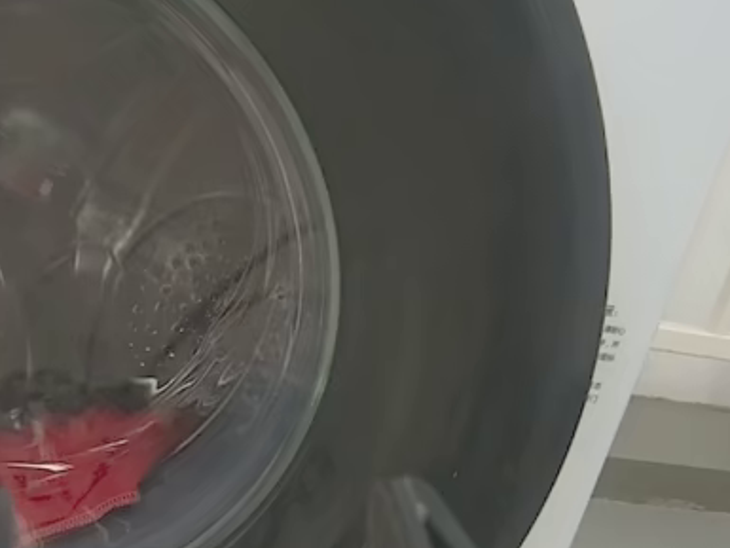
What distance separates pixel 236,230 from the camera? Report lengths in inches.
15.5 inches
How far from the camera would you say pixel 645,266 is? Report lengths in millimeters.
411 millimeters
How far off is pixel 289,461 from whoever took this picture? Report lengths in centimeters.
39.2 centimeters
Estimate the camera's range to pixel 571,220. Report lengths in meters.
0.339 meters
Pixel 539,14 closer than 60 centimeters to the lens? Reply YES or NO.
YES
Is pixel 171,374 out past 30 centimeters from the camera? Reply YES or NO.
YES
